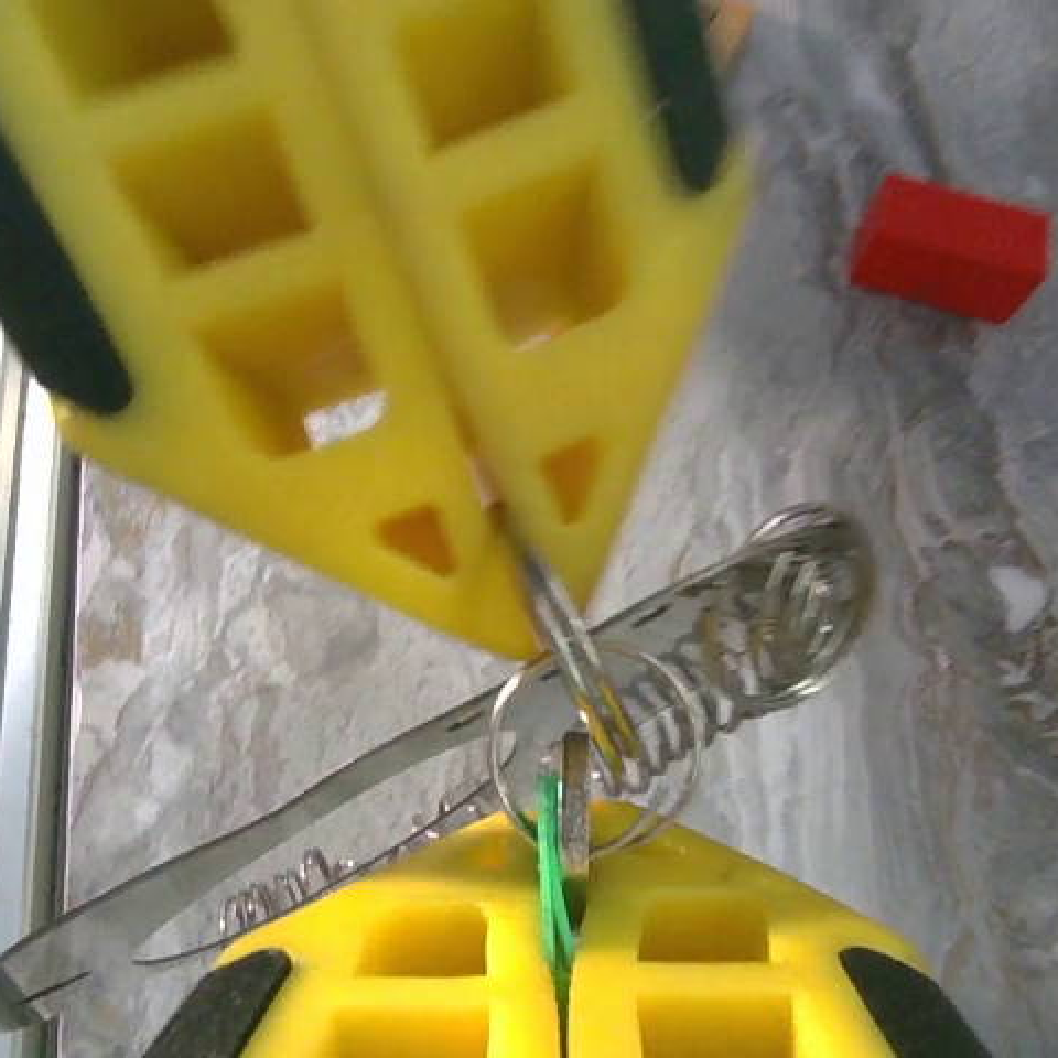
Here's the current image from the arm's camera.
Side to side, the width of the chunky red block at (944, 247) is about 3.9 centimeters.
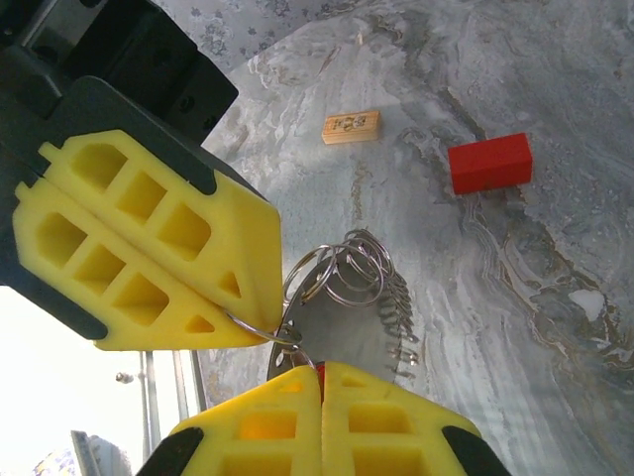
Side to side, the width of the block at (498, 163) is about 3.9 centimeters.
